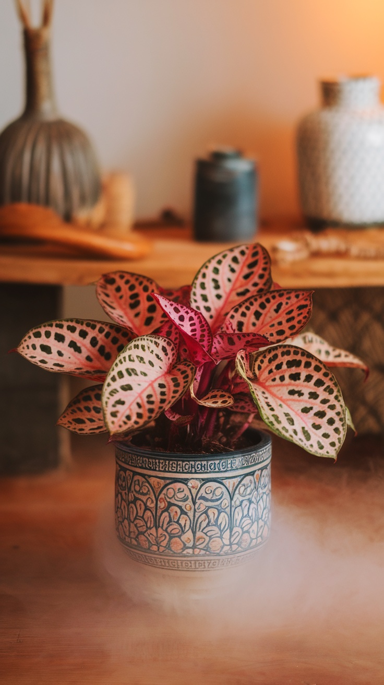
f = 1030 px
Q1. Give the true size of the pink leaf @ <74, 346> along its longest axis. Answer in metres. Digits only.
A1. 0.086

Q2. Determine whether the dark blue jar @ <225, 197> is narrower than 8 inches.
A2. yes

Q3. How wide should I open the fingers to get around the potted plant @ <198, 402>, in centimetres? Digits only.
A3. 24.8

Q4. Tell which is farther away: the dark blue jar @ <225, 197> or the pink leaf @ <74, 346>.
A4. dark blue jar

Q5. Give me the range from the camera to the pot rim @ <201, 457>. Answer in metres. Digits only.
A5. 0.762

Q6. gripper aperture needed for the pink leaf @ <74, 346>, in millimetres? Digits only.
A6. 42

